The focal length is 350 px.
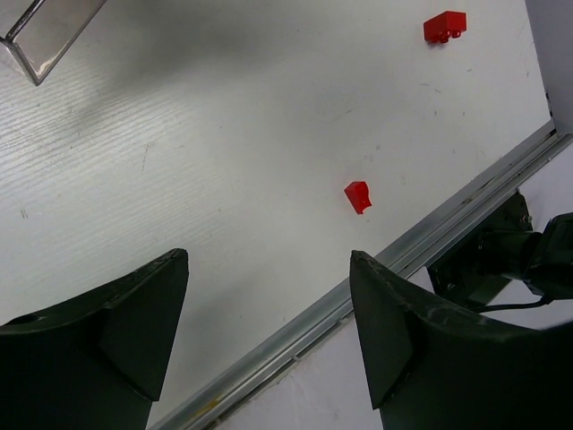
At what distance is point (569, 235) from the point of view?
0.355m

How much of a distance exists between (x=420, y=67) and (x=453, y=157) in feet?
0.388

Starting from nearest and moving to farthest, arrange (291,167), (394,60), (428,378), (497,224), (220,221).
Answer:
1. (428,378)
2. (220,221)
3. (291,167)
4. (394,60)
5. (497,224)

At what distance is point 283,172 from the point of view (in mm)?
337

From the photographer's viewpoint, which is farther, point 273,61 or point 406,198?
point 406,198

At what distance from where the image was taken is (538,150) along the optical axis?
0.535 meters

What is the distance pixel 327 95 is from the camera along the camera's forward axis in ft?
1.155

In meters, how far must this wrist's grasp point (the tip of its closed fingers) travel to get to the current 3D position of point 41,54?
0.140

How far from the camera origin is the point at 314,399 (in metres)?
0.369

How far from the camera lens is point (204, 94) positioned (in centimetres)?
29.9

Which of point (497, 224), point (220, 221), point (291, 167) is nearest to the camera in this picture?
point (220, 221)

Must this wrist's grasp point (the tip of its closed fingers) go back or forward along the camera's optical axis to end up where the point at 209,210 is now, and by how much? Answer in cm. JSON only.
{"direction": "forward", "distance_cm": 15.9}

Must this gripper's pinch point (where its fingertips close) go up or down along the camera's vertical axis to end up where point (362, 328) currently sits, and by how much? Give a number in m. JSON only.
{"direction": "down", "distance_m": 0.022}

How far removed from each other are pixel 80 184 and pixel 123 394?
21.7cm

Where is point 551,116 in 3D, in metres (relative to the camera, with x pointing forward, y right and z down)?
(0.556, 0.434, -0.162)

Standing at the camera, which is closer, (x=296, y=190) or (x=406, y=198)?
(x=296, y=190)

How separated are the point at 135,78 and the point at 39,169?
3.89 inches

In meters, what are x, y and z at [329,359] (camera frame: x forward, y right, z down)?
(0.372, 0.053, 0.150)

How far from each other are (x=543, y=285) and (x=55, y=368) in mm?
454

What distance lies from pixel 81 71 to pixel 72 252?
13.5 cm

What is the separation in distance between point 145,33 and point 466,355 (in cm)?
30.8

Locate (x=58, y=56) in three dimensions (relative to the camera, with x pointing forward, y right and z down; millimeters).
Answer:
(182, -116, -85)

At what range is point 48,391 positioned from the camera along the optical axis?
63 mm

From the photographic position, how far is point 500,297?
1.657 feet

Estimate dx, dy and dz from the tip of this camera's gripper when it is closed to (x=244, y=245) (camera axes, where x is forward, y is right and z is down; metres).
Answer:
(0.176, -0.027, 0.009)

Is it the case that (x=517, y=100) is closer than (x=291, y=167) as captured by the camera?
No

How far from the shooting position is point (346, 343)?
380 millimetres
